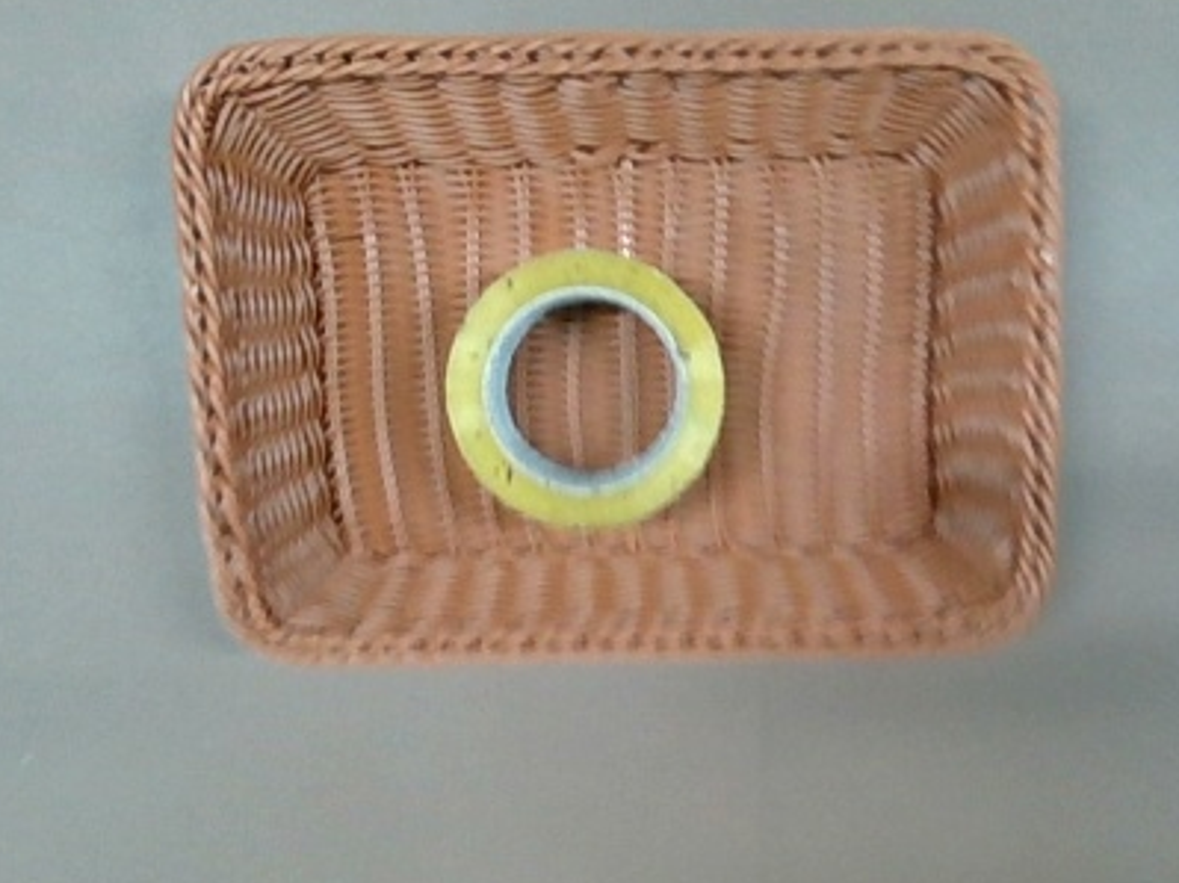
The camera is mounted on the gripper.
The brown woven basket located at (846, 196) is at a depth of 507mm.
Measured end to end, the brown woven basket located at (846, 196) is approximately 346mm.
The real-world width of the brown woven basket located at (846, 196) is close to 245mm.
